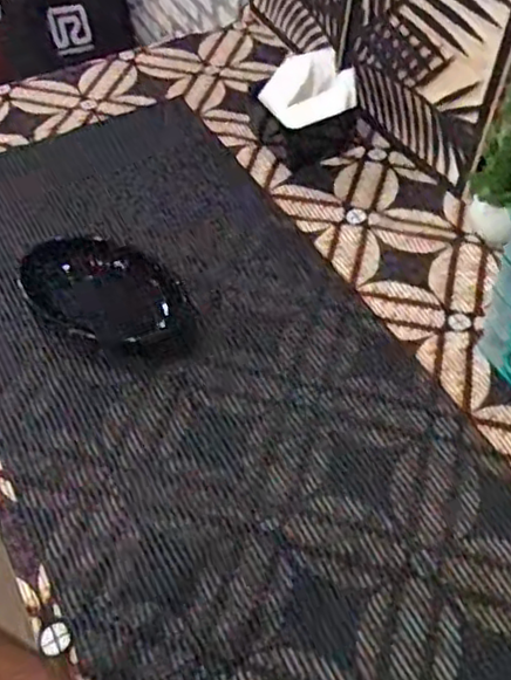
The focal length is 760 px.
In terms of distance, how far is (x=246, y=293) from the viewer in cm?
96.8

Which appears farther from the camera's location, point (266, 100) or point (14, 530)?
point (266, 100)

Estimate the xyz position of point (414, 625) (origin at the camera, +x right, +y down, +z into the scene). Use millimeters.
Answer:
(140, 250, 679)

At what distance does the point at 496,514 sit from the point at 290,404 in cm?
23.9

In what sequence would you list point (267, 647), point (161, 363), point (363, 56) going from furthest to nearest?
1. point (363, 56)
2. point (161, 363)
3. point (267, 647)

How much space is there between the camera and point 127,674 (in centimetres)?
66.2

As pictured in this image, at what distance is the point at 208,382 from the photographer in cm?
87.0

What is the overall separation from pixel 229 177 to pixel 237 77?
0.251 m

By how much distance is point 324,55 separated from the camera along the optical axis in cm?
106.8

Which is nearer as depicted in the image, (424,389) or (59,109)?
(424,389)

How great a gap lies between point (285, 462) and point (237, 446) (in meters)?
0.054

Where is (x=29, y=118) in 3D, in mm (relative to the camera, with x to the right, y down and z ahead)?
(-354, -349, 1195)

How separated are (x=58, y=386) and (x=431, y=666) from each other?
1.626 feet

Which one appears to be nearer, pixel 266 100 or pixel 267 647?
pixel 267 647

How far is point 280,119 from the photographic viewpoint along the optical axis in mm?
1103

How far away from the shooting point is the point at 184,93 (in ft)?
4.012

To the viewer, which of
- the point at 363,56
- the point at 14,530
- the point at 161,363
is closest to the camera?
the point at 14,530

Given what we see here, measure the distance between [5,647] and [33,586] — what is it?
250mm

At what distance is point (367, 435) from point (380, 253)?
26.9 centimetres

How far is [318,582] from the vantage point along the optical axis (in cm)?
70.7

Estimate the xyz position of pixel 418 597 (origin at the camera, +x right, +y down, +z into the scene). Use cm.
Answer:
(14.7, 23.0, 69.2)

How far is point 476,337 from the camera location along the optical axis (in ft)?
2.884

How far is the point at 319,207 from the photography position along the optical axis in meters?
1.038
